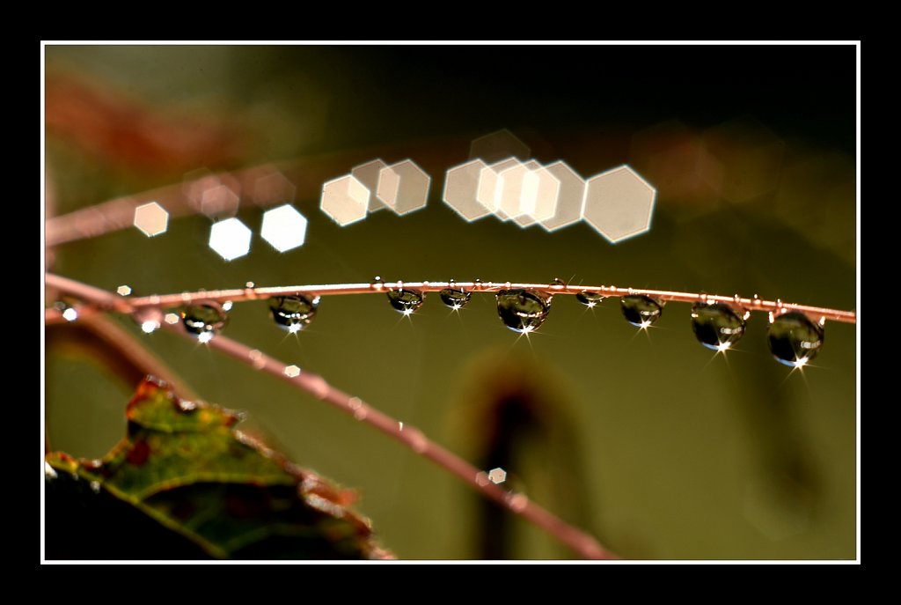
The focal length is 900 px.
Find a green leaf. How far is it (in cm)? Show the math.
Location: (196, 494)
Endpoints: (47, 478), (367, 521)
Size in the image = sqrt((367 - 47)^2 + (521 - 478)^2) = 323 px
Actual size ≈ 2.3 cm
Distance from the camera = focal length * actual size / size in the image = 900 * 2.3 / 323 = 6.4 cm
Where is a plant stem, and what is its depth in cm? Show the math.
Location: (480, 287)
Endpoints: (47, 276), (853, 313)
Size in the image = sqrt((853 - 47)^2 + (313 - 276)^2) = 807 px
Actual size ≈ 5.0 cm
Distance from the camera = focal length * actual size / size in the image = 900 * 5.0 / 807 = 5.6 cm
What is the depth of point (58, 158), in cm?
9.3
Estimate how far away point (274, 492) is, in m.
0.06
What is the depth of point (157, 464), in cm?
6.4
